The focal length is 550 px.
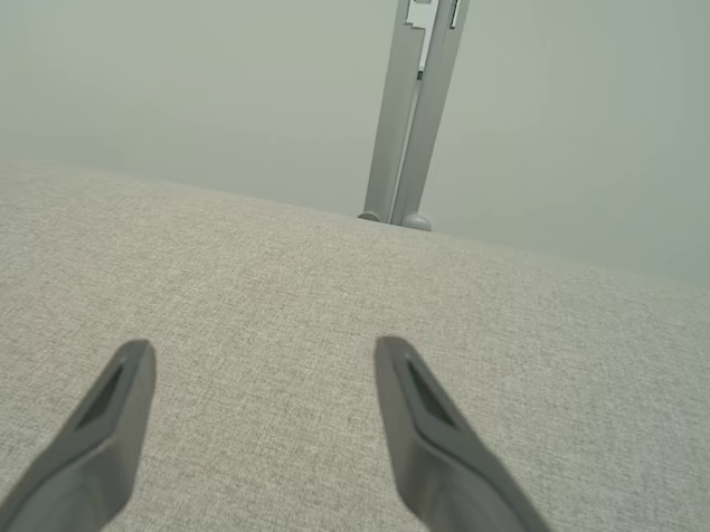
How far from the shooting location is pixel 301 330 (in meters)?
0.284

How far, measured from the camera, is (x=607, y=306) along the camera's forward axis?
1.209ft

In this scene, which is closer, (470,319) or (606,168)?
(470,319)

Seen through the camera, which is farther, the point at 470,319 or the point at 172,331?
the point at 470,319

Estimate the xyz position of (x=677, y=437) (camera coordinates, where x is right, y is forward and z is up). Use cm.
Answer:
(14.1, 26.8, -7.7)

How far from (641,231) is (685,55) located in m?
0.197

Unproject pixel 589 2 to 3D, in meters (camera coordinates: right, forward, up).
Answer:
(0.237, 0.642, 0.270)

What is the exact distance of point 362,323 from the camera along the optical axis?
0.982 ft

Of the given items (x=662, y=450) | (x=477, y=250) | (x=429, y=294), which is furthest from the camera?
(x=477, y=250)

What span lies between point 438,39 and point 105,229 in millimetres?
480

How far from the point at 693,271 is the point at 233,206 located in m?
0.587

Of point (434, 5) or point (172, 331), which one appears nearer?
point (172, 331)

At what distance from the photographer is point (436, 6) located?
2.185 feet

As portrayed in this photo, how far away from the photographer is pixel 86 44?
0.731 m

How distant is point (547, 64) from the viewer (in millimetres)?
675

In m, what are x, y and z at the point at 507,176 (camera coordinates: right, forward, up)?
(0.182, 0.738, 0.108)

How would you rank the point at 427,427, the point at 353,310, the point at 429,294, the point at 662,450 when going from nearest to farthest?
the point at 427,427 → the point at 662,450 → the point at 353,310 → the point at 429,294

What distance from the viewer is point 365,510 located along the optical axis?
0.657ft

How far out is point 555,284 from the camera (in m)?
0.388

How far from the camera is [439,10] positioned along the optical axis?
668 mm

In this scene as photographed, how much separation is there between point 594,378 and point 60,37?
2.558 ft

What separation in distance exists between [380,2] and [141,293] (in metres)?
0.510

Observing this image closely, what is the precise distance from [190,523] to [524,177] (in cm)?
64.1
